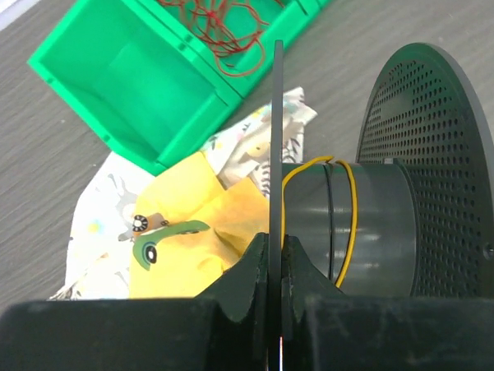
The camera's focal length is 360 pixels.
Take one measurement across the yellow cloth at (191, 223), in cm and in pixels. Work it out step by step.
True size ≈ 14.1 cm
Edges: (129, 286), (226, 190)
Apparent size = sqrt((226 - 129)^2 + (286 - 190)^2) = 136 px
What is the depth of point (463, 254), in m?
0.125
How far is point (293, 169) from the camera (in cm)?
17.3
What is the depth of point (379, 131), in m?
0.214
